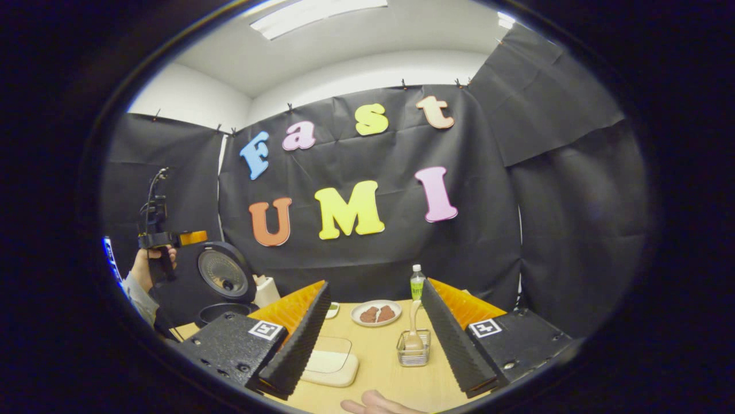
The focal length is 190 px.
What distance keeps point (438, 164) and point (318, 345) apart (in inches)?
41.35

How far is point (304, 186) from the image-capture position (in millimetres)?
1010

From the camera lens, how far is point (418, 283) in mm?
634

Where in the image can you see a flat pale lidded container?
[329, 363]

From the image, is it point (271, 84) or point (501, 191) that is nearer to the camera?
point (501, 191)

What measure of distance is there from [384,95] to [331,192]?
2.722 feet

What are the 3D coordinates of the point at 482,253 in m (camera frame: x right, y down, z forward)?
(0.585, 0.250, 0.809)

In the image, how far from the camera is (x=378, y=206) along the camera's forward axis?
3.119 ft

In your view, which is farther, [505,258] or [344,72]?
[344,72]

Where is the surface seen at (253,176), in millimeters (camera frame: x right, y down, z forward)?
(-759, -255, 1013)

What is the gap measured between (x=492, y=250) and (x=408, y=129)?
0.901 metres

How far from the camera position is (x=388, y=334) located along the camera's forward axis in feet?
1.581

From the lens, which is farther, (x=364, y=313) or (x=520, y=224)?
(x=520, y=224)

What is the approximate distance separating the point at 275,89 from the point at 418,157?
6.166 feet

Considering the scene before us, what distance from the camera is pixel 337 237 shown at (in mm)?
956

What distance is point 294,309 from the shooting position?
0.322ft

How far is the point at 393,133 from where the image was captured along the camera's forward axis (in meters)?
0.984

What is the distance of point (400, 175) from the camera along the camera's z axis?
0.947 m

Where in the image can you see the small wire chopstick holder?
[413,349]
